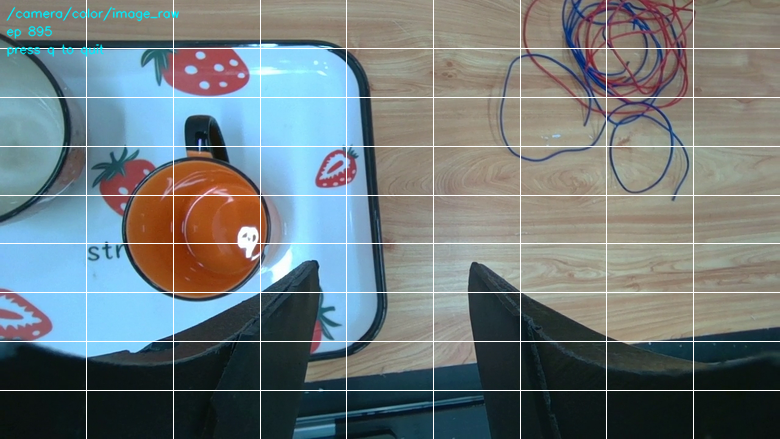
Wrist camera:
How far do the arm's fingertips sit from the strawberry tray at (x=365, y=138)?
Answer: I'd put it at 21.3 cm.
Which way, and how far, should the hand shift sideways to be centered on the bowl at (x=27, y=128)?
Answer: For the bowl at (x=27, y=128): 27.7 cm to the left.
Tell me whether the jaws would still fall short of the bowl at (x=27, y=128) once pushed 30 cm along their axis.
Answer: No.
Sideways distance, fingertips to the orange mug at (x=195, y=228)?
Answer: From here, 16.0 cm to the left.
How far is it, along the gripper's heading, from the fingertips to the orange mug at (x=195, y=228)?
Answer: It's 11.6 cm.
